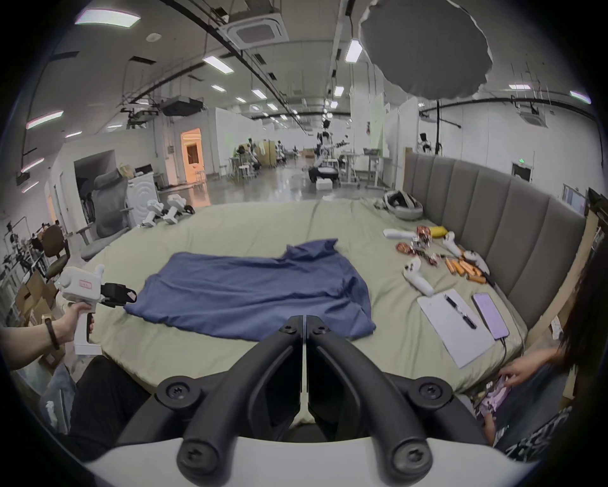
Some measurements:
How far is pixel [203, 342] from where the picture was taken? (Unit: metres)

0.302

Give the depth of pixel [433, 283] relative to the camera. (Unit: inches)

16.9

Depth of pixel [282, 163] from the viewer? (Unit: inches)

264.5

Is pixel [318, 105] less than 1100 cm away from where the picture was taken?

Yes.

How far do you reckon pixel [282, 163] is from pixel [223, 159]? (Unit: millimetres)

2421

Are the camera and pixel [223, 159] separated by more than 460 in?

No.

